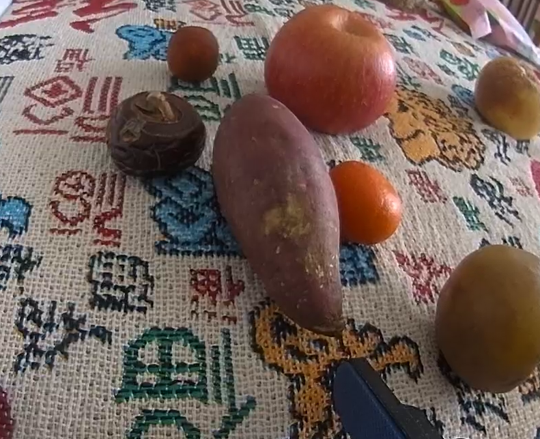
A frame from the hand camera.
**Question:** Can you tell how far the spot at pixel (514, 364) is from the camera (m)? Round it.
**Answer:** 0.11 m

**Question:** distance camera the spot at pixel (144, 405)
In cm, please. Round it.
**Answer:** 11 cm

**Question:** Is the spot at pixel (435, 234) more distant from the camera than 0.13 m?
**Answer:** yep

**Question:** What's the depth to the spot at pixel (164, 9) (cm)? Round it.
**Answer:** 30 cm

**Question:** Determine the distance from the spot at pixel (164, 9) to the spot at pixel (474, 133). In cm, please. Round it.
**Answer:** 25 cm

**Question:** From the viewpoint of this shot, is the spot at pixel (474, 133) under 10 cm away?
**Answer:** nope

